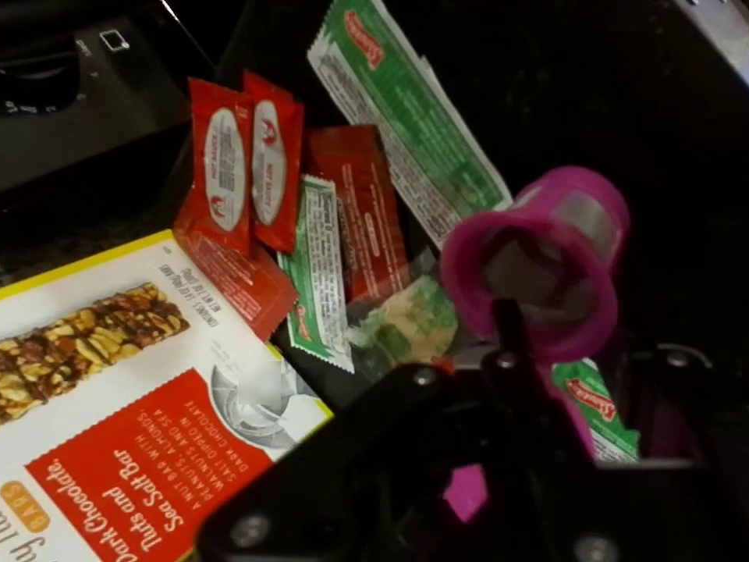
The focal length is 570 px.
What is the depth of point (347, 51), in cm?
20.5
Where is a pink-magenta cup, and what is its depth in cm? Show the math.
Pixel: (533, 252)
Endpoints: (465, 323), (628, 230)
Size in the image = sqrt((628 - 465)^2 + (323 - 230)^2) = 188 px
True size ≈ 5.8 cm
Depth = focal length * true size / size in the image = 570 * 5.8 / 188 = 17.6 cm
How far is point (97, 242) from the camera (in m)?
0.39
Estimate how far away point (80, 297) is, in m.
0.26
